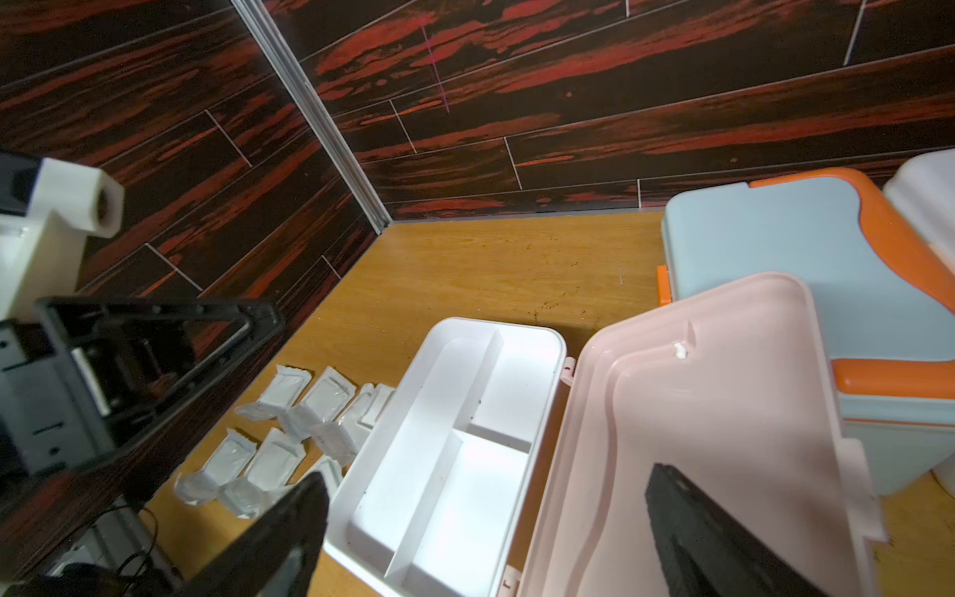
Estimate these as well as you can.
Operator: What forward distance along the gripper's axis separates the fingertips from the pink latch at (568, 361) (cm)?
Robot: 17.0 centimetres
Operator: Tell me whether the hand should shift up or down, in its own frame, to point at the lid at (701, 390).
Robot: down
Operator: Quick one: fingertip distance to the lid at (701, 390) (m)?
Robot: 0.176 metres
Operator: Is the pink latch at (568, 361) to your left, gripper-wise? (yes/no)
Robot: no
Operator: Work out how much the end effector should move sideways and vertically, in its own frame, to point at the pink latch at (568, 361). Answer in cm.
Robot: 7.1 centimetres right; 8.7 centimetres down
